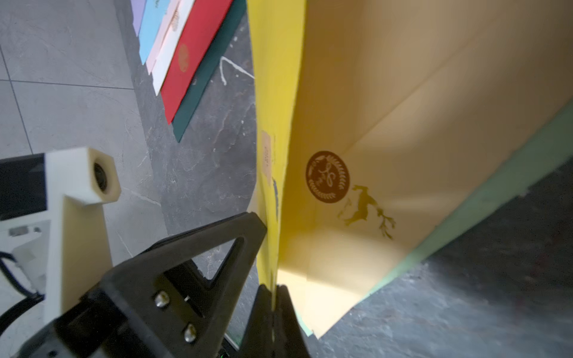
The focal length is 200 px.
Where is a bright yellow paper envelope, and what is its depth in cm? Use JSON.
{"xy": [403, 92], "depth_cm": 8.6}
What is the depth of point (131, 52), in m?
0.374
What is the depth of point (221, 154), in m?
0.209
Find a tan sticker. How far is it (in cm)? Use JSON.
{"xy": [327, 170], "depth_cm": 12.0}
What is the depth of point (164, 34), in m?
0.239
